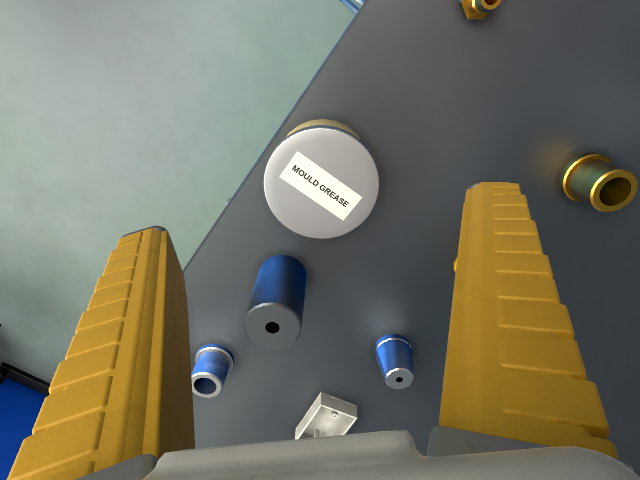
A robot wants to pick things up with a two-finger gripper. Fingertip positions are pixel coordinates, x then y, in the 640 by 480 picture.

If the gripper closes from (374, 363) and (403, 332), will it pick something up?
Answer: Yes

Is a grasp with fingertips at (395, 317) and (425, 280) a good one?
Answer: No

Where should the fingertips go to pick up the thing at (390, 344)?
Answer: [[363, 356], [421, 345]]

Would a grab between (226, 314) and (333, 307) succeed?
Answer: Yes

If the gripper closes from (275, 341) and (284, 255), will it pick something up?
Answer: Yes

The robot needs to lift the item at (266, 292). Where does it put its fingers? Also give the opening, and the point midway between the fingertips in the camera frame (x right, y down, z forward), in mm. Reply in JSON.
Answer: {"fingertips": [[236, 293], [318, 308]], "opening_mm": 62, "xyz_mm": [-32, 46, 295]}

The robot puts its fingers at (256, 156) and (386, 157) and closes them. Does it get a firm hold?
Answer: Yes

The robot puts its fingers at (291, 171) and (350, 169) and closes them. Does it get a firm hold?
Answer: No

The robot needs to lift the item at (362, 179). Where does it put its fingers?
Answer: [[256, 168], [385, 176]]

